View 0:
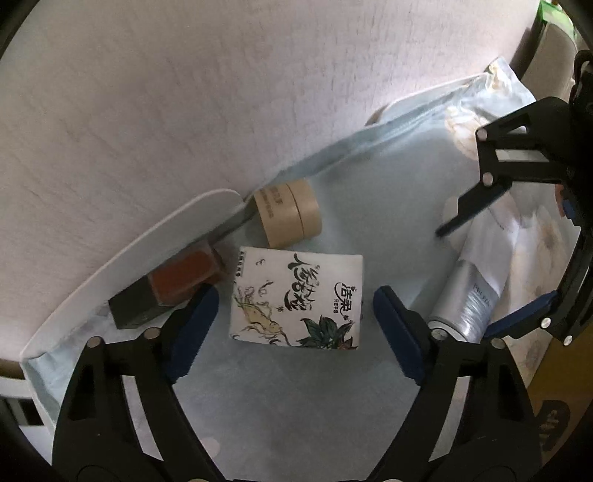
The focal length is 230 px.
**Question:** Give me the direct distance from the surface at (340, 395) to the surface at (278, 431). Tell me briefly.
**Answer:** Straight line: 44 mm.

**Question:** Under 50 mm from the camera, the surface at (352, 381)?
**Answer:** No.

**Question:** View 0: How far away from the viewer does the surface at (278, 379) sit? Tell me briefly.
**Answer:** Close to 113 mm.

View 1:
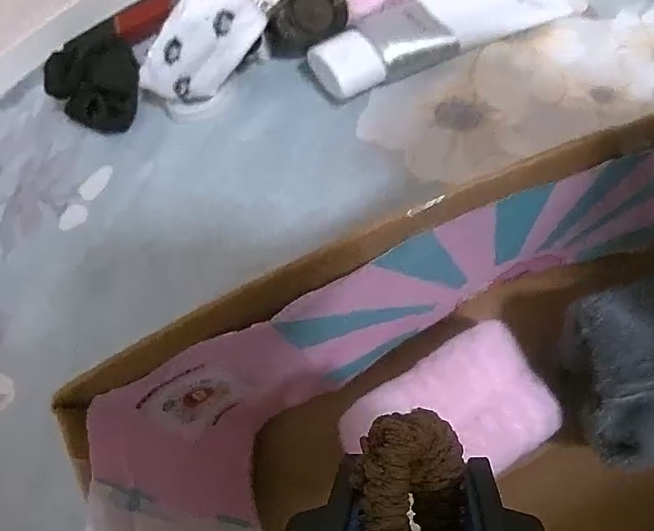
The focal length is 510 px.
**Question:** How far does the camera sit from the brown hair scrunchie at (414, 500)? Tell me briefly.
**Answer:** 101 mm or so.

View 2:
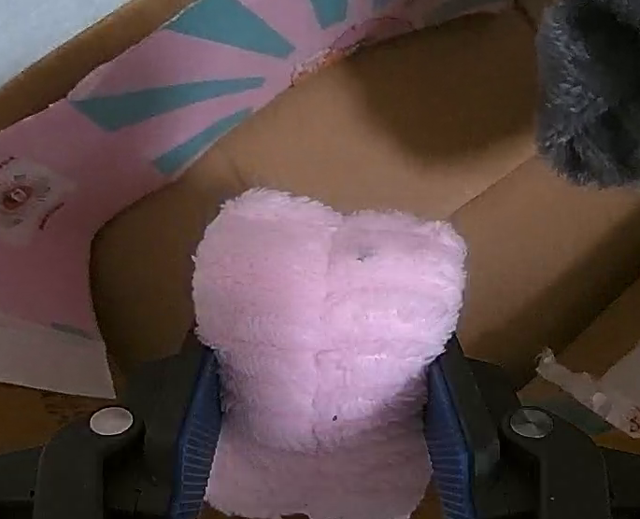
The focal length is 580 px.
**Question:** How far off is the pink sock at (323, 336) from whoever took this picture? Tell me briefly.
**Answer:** About 98 mm from the camera.

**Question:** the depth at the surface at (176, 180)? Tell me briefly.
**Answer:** Looks like 224 mm.

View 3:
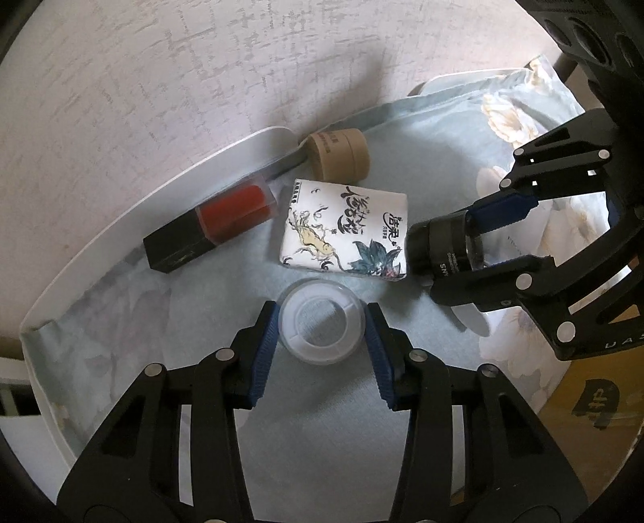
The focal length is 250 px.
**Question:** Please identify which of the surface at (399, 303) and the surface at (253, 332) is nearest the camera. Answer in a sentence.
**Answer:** It's the surface at (253, 332).

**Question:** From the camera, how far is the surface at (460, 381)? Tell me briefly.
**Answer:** Close to 63 mm.

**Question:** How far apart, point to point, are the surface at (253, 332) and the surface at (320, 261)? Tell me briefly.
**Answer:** Around 50 mm.

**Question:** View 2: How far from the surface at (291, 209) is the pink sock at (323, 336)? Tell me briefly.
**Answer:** roughly 26 mm

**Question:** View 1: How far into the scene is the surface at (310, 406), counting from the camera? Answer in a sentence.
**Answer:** The camera is 213 mm from the surface at (310, 406).

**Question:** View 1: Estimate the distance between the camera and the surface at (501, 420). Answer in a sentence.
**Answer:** I'd say 180 mm.

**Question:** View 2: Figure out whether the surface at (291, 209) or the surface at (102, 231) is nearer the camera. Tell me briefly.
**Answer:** the surface at (291, 209)

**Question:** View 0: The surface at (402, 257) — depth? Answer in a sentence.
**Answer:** The depth is 137 mm.

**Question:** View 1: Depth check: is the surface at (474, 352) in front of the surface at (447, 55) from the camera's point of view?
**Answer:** Yes.

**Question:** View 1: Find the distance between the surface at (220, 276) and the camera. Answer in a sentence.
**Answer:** The depth is 239 mm.

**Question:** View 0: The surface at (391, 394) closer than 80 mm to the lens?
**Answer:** No.

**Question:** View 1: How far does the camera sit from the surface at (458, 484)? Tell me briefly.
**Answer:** Roughly 102 mm from the viewpoint.

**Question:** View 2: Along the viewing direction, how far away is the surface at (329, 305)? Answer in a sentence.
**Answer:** I'd say 98 mm.

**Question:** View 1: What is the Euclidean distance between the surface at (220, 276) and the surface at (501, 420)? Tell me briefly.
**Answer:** Around 141 mm.

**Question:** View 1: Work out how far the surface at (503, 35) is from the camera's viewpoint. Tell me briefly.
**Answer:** 260 mm.

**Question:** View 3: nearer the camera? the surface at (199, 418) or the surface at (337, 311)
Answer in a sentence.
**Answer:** That would be the surface at (199, 418).

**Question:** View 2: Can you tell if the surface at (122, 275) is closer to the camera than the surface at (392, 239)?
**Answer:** No.

